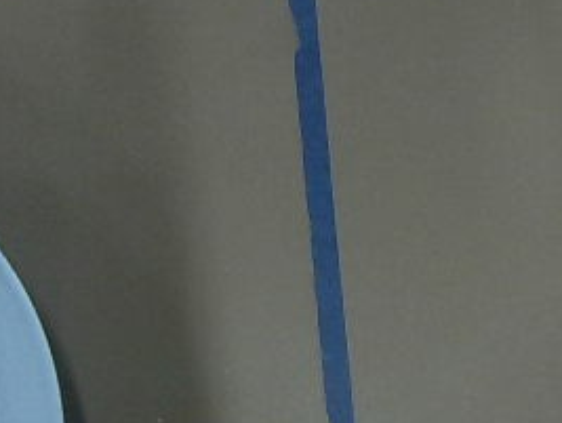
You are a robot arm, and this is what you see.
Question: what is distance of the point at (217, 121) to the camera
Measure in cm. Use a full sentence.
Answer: From where the picture was taken, the point at (217, 121) is about 36.4 centimetres away.

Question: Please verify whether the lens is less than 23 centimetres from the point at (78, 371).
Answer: no

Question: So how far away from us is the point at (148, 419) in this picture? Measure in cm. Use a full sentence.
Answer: From the viewpoint of this photo, the point at (148, 419) is 37.7 centimetres away.

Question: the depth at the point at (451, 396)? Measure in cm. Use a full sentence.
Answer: The point at (451, 396) sits 37.1 centimetres from the camera.

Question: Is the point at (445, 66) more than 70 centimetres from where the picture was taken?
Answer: no

